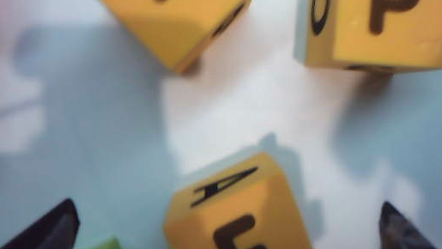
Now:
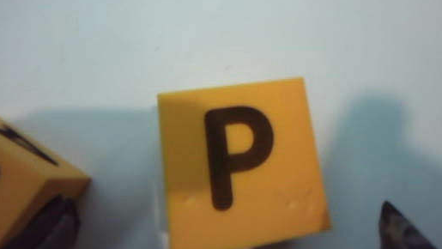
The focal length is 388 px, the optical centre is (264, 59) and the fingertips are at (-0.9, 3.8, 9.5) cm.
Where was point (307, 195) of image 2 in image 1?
[436, 41]
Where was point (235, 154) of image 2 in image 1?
out of view
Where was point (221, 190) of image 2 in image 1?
[376, 20]
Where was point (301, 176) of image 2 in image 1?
[435, 27]
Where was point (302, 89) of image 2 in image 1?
out of view
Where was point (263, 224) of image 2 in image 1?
[400, 52]
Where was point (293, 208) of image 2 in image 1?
[424, 47]
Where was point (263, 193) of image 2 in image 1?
[405, 31]
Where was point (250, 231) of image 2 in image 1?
[389, 54]
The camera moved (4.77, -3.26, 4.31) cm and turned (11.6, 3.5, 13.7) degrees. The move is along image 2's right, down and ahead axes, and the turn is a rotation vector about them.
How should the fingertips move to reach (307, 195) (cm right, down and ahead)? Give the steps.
In image 1: (436, 41)
Lens distortion: small
Corrected for the turn = (436, 41) rotated by (-11.6, -3.5, -13.7) degrees = (409, 82)
Shift in y = 82 − 195 = -113 px
Pixels from centre = 82 − 59 = 23 px
Depth = (focal length × move down − pixels from centre × move ahead) / shift = (388 × (-3.26) − 23 × 4.31) / (-113) = (-1264.88 − 99.13) / (-113) = -1364.01 / (-113) = 12.1 cm
Right of the camera = (x − centre x) × depth / focal length = (307 − 264) × 12.1 / 388 = 1.3 cm
Down from the camera = (y − centre y) × depth / focal length = (195 − 59) × 12.1 / 388 = 4.2 cm
Offset = (right, down, depth) − fingertips = (1.3, 4.2, 12.1) − (-0.9, 3.8, 9.5) = (2.2, 0.4, 2.6) cm
Between the fingers? no
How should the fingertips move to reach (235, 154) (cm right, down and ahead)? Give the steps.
In image 1: out of view, so can't triangulate
Depth ≈ 12.3 cm
Right of the camera = (x − centre x) × depth / focal length = (235 − 264) × 12.3 / 388 = -0.9 cm
Down from the camera = (y − centre y) × depth / focal length = (154 − 59) × 12.3 / 388 = 3.0 cm
Offset = (right, down, depth) − fingertips = (-0.9, 3.0, 12.3) − (-0.9, 3.8, 9.5) = (0.0, -0.8, 2.8) cm
Between the fingers? no
